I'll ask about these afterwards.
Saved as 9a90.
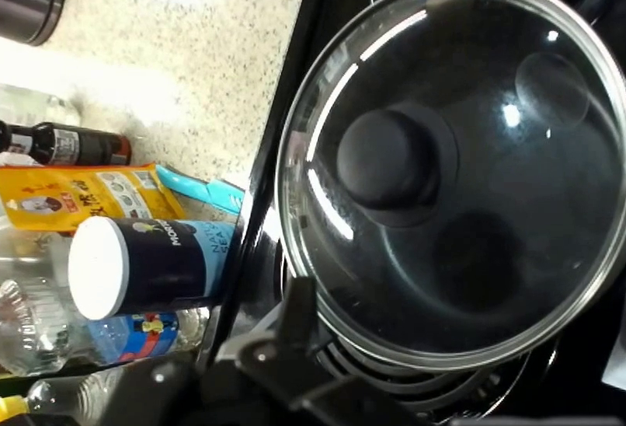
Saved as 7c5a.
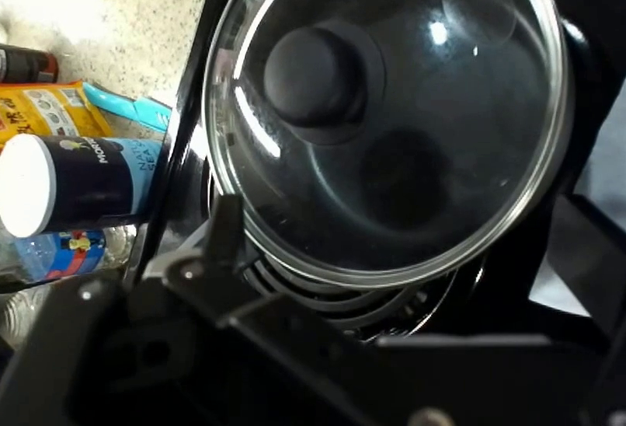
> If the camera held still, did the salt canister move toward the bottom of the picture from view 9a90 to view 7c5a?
No.
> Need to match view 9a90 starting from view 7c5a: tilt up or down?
Up.
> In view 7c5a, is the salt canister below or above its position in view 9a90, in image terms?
Above.
